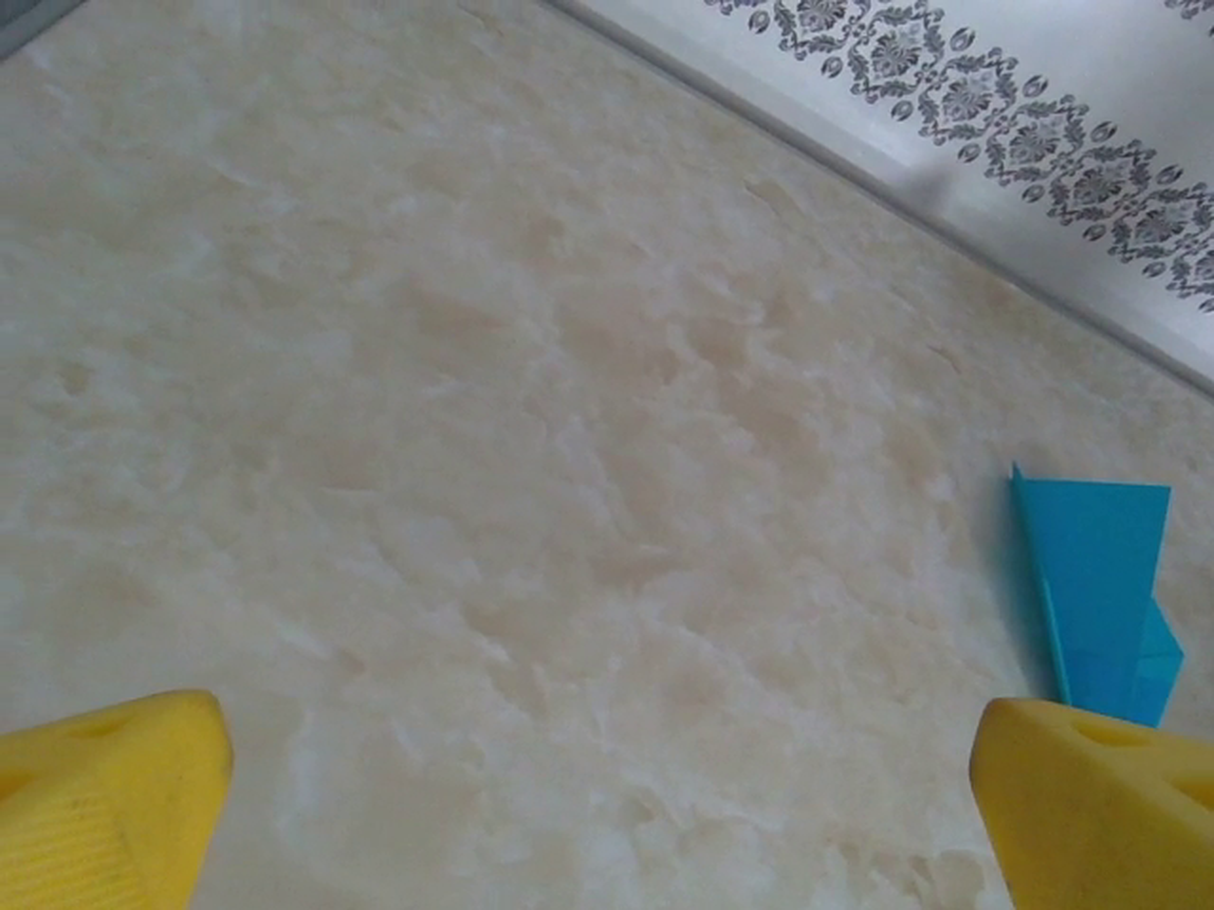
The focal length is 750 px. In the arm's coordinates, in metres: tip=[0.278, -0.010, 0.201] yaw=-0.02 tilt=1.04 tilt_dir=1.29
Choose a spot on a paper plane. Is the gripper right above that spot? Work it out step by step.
Paper plane: pixel (1101, 590)
Going straight down, the gripper lands at: (365, 829)
Error right in the image: about 0.352 m
Error up in the image: about 0.121 m
Image right, in the arm's axes = (cos(yaw), sin(yaw)) = (cos(-0.02), sin(-0.02)) = (1.000, -0.020)
Image up, in the arm's axes = (-sin(yaw), cos(yaw)) = (0.020, 1.000)
Move = error right * image right + error up * image up = 0.352 * (1.000, -0.020) + 0.121 * (0.020, 1.000) = (0.354, 0.114) m
Goal = tip + move = (0.278, -0.010) + (0.354, 0.114) = (0.632, 0.104) m
Distance to move = sqrt(0.354^2 + 0.114^2) = 0.372 m
Lined up (within 0.02 m)? 0.372 >= 0.02, so no
